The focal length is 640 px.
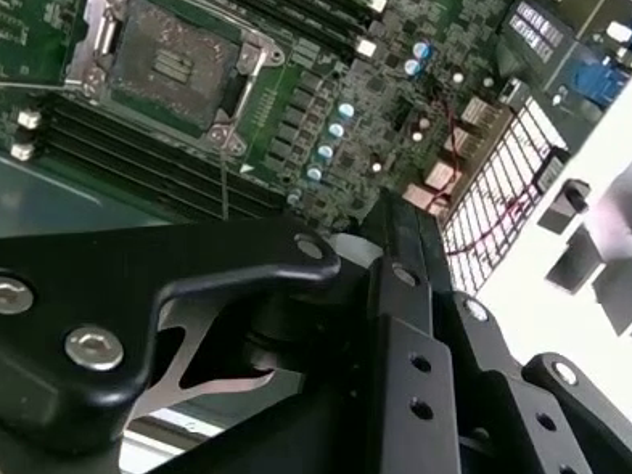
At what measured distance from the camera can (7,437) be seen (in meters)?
0.071

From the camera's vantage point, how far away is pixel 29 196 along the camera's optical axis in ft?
1.177

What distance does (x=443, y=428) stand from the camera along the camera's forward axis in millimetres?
79

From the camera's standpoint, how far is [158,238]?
9.8 cm

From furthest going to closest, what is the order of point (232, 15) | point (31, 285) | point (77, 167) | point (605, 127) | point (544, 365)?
1. point (77, 167)
2. point (232, 15)
3. point (605, 127)
4. point (544, 365)
5. point (31, 285)

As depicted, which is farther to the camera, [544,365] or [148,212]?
[148,212]

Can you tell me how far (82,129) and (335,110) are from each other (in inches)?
5.57

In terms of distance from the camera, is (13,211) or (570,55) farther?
(13,211)

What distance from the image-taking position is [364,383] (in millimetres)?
86

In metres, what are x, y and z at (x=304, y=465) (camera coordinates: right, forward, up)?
(-0.001, 0.073, -0.027)

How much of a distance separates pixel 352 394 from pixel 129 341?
31 mm

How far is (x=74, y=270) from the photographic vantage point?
0.084 m

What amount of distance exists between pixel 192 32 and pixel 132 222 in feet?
0.375

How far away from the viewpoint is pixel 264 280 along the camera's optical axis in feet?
0.332

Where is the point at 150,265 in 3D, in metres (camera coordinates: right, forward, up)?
(-0.023, 0.091, -0.004)

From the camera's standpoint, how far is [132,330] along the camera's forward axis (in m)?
0.079

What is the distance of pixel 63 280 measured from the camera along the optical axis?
82 mm

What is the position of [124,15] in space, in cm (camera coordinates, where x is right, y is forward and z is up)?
(-9.6, 33.3, 11.1)

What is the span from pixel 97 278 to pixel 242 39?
273 millimetres

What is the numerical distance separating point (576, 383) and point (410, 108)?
24.5 cm

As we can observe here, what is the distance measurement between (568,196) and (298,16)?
7.22 inches

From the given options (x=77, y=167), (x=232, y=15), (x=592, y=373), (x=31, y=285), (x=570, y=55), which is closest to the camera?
(x=31, y=285)

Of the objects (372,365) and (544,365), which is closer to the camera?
(372,365)
